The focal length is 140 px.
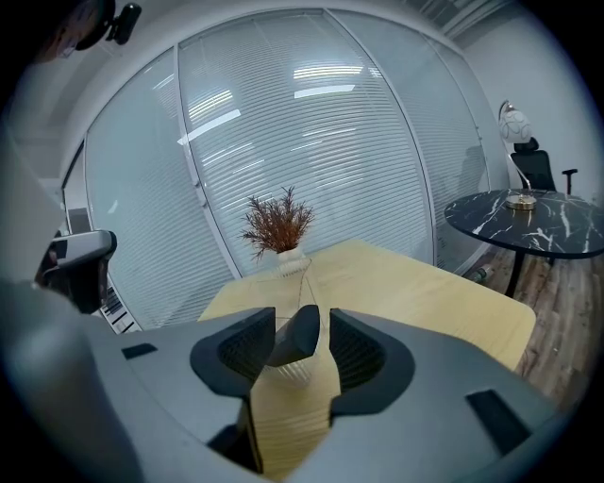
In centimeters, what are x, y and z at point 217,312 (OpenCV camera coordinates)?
(-26.0, 22.2, 36.8)

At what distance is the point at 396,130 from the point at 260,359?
3.103ft

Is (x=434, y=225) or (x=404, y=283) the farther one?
(x=434, y=225)

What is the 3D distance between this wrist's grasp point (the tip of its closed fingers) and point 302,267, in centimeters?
35.4

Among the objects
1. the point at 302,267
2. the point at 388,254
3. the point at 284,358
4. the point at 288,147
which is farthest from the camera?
the point at 288,147

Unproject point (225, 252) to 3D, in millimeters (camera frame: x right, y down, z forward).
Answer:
(-342, 53, 578)

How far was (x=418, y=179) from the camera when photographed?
61.0 cm

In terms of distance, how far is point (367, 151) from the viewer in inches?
22.01

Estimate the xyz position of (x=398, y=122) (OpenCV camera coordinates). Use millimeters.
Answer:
(502, -619, 528)

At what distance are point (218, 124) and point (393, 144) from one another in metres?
0.831

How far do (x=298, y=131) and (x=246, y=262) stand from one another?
0.621m

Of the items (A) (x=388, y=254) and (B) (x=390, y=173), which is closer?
(A) (x=388, y=254)

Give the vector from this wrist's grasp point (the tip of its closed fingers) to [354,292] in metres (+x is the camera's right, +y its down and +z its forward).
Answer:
(0.115, 0.058, 0.172)

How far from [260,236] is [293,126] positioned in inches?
19.19

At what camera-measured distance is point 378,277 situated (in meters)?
0.293

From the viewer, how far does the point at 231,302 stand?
0.410 metres

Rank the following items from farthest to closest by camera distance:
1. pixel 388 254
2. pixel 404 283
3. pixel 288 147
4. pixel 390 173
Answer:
1. pixel 390 173
2. pixel 288 147
3. pixel 388 254
4. pixel 404 283

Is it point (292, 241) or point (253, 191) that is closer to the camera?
point (292, 241)

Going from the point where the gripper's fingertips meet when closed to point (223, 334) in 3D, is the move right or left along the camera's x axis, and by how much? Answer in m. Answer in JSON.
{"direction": "left", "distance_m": 0.034}

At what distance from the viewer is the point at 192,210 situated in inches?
21.20

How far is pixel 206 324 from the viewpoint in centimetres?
6.6

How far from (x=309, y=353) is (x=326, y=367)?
3.80 inches

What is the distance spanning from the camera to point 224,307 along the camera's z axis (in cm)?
39.1

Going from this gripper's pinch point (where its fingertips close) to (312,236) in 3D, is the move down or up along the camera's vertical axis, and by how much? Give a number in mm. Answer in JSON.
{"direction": "up", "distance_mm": 70}

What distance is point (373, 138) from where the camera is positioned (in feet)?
1.789

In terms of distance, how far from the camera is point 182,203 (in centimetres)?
52.5

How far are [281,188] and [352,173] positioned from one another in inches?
12.56
